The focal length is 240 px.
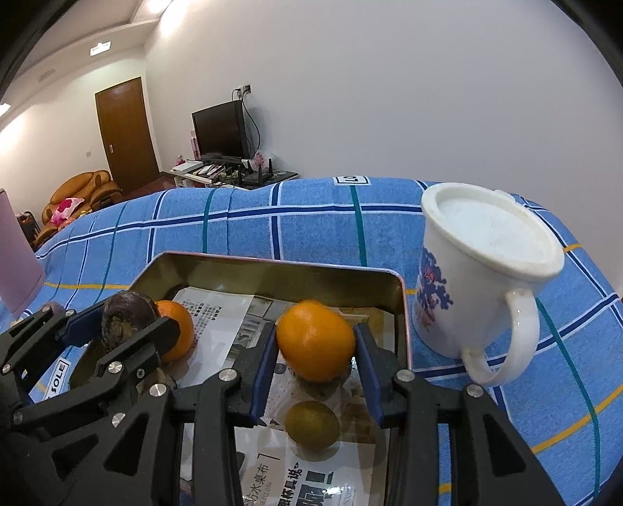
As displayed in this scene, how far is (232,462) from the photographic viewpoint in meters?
0.045

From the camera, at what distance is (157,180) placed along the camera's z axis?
11.328ft

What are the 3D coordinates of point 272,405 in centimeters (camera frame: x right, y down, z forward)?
(-2.6, 8.4, 12.9)

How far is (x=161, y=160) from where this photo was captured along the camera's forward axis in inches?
127.41

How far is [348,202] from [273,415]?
187mm

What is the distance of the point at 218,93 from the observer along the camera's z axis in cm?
150.0

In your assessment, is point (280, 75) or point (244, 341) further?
point (280, 75)

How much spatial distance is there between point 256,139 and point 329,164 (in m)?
0.672

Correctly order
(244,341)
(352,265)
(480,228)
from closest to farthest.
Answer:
(480,228) < (244,341) < (352,265)

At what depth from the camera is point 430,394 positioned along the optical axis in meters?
0.064

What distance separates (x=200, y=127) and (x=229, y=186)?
90.4cm

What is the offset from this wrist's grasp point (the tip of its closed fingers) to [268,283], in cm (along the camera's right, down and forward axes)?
(-3.7, -2.5, 5.1)

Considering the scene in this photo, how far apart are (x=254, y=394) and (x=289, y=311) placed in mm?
49

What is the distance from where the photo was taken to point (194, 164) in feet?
6.077

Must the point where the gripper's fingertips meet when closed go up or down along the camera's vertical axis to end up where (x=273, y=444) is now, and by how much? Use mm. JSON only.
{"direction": "down", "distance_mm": 64}

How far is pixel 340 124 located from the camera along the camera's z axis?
107.9cm

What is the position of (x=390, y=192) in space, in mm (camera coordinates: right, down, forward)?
(76, -75, 221)

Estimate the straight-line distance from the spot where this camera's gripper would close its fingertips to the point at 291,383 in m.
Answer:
0.042

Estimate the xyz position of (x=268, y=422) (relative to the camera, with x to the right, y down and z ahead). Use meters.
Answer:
(-0.027, 0.092, 0.120)

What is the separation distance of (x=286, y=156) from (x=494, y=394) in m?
1.591

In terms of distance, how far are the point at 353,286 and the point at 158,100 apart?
157.95 inches

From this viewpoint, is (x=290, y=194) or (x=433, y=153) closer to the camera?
(x=290, y=194)

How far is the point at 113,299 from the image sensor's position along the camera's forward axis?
0.100 m

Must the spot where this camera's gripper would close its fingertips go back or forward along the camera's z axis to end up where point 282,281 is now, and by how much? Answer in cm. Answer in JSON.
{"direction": "forward", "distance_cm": 4.5}

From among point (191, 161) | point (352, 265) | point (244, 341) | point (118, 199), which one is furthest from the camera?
point (118, 199)

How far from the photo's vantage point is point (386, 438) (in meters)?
0.107

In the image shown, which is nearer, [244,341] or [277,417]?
[277,417]
